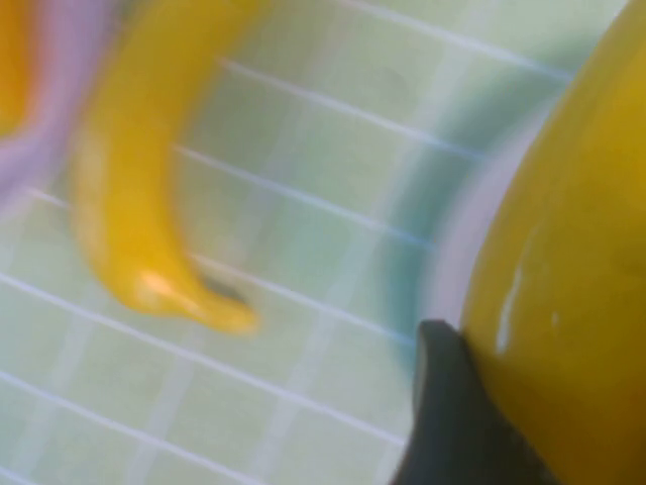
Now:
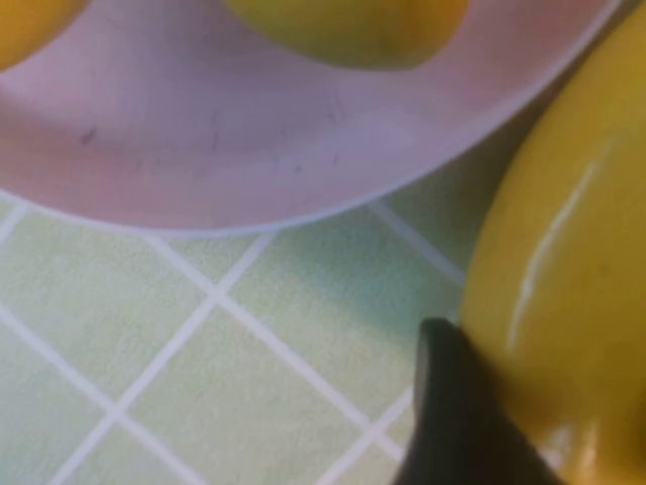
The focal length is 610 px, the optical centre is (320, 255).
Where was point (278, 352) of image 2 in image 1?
[63, 325]
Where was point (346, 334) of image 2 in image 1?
[94, 301]
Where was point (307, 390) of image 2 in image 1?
[85, 340]
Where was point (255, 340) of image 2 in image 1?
[49, 323]
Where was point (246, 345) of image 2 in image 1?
[46, 328]
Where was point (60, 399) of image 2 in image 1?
out of view
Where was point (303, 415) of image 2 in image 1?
[88, 355]
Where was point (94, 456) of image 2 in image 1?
out of view
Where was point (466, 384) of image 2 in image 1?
on the gripper
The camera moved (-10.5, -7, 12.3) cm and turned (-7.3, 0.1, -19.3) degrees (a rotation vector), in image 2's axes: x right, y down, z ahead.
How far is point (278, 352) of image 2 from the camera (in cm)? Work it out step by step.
In image 1: (63, 325)
Lens distortion: small
With the camera's turn undone = (63, 325) rotated by (7.3, -0.1, 19.3) degrees = (65, 159)
Parallax in x = 65 - 278 = -213 px
Pixels from centre = 65 - 320 = -255 px
Depth = (focal length × move right - pixels from centre × move ahead) / parallax = (610 × (-10.5) - (-255) × 12.3) / (-213) = (-6405 - (-3136.5)) / (-213) = -3268.5 / (-213) = 15.3 cm
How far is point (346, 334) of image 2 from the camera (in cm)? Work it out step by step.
In image 1: (94, 301)
Lens distortion: small
With the camera's turn undone = (94, 301) rotated by (7.3, -0.1, 19.3) degrees = (102, 147)
Parallax in x = 102 - 346 = -244 px
Pixels from centre = 102 - 320 = -218 px
Depth = (focal length × move right - pixels from centre × move ahead) / parallax = (610 × (-10.5) - (-218) × 12.3) / (-244) = (-6405 - (-2681.4)) / (-244) = -3723.6 / (-244) = 15.3 cm
